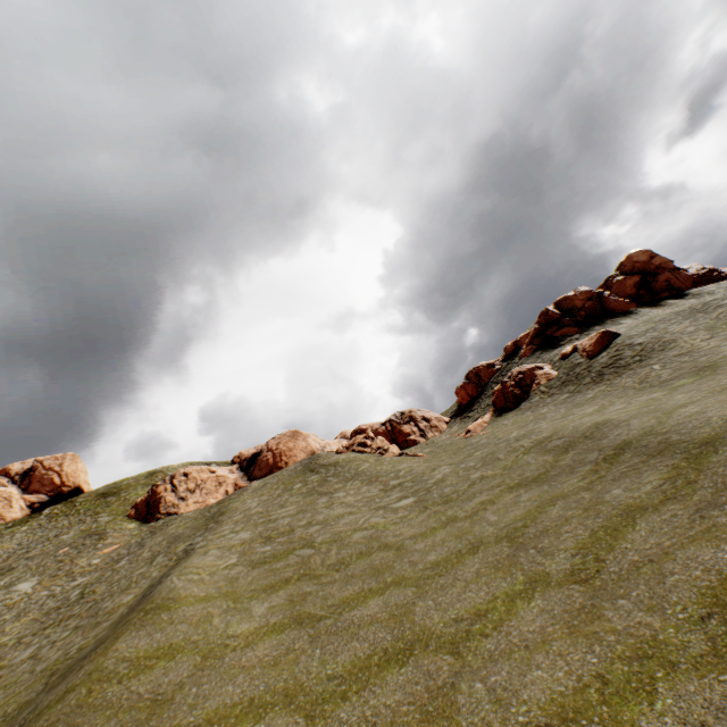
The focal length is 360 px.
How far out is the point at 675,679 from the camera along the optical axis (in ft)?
16.0

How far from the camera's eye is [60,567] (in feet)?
106

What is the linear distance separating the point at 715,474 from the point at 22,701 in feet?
75.2

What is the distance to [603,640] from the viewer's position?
6.01 m

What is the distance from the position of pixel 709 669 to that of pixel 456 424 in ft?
129

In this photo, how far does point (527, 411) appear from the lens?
93.2ft

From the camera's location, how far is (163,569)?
21.9 metres

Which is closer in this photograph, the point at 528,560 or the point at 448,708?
the point at 448,708

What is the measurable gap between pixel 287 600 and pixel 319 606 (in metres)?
1.72

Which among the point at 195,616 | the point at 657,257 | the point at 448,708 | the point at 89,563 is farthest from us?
the point at 657,257

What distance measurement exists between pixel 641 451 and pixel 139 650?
1657 cm

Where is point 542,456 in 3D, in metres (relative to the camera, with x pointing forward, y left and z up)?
(16.50, -8.12, -4.20)

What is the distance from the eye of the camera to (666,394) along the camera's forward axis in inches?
631

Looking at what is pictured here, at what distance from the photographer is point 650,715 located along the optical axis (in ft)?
15.1

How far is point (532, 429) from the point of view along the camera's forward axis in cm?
2203

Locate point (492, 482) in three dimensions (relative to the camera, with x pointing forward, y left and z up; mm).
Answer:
(16797, -5958, -5485)

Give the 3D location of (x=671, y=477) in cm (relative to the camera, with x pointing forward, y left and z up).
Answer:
(917, -778, -288)

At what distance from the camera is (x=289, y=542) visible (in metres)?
18.3

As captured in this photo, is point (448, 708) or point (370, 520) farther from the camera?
point (370, 520)

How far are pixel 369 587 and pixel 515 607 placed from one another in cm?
493

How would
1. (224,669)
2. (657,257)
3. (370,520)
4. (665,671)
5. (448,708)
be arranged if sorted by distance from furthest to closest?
(657,257) > (370,520) > (224,669) > (448,708) > (665,671)

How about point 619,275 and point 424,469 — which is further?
point 619,275

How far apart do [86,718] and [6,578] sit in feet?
119
